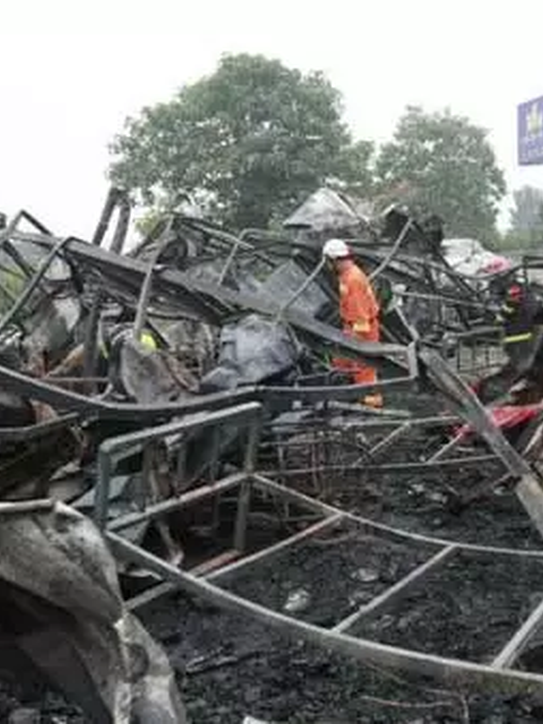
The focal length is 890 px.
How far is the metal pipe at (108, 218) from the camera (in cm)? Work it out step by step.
Endpoints: (118, 186), (96, 245)
True size ~ 37.5 cm
Apparent size = sqrt((118 - 96)**2 + (245 - 186)**2) = 63 px
Depth = focal length * true size / apparent size = 890 * 37.5 / 63 = 529.8 cm
